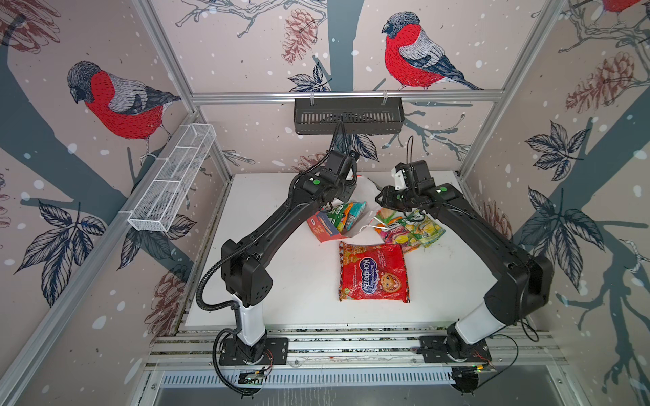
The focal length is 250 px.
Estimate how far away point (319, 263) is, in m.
0.941
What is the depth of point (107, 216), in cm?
63.4
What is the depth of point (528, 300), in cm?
45.9
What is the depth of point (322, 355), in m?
0.747
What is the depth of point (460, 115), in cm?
103.5
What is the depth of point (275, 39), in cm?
83.0
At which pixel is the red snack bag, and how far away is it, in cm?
(375, 271), 85.3 cm
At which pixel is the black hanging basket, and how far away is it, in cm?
(309, 118), 95.4 cm
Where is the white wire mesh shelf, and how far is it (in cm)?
(156, 208), 71.8 cm
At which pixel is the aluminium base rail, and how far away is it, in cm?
(314, 349), 76.3 cm
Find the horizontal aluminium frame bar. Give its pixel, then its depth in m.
(195, 97), 0.943 m
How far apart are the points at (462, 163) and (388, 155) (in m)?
0.376
